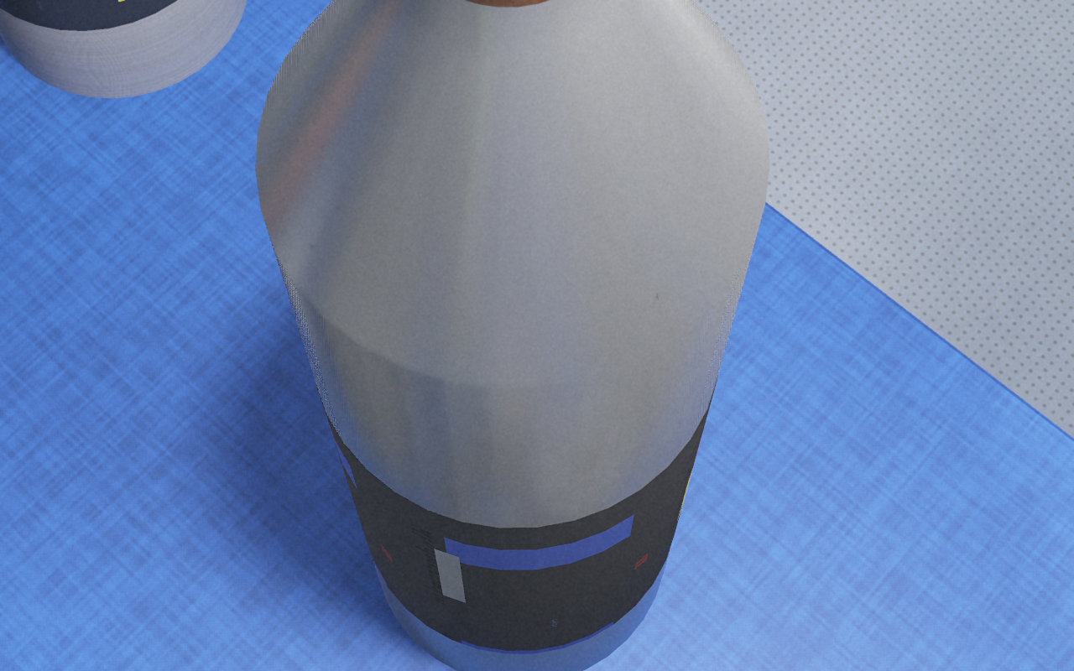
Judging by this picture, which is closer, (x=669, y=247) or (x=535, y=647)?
(x=669, y=247)

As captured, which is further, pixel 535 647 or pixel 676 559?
pixel 676 559

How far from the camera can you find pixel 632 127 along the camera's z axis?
0.242 m

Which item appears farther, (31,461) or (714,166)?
(31,461)

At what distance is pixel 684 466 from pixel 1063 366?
1.111 m

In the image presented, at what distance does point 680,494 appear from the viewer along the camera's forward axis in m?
0.388

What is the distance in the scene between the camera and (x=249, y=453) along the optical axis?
0.505 metres

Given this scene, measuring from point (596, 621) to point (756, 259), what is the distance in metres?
0.154

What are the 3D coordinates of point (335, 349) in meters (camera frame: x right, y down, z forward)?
(-0.034, 0.002, 0.281)

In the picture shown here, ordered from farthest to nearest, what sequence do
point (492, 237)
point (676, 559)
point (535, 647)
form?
point (676, 559)
point (535, 647)
point (492, 237)

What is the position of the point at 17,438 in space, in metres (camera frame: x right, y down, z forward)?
(-0.160, 0.032, 0.507)

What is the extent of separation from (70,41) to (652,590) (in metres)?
0.254

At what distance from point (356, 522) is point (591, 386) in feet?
0.789

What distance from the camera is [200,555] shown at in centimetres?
49.2

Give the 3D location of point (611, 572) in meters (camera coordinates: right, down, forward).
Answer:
(0.018, 0.056, 0.388)

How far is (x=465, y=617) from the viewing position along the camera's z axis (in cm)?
41.2

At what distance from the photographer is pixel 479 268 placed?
25.0 cm

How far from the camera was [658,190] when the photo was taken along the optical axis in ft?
0.822

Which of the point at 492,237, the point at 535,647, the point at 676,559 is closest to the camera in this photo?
the point at 492,237

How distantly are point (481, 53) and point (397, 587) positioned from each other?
0.754 ft

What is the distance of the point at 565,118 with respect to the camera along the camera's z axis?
235 mm

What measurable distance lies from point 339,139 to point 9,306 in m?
0.307

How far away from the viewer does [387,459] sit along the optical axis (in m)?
0.319
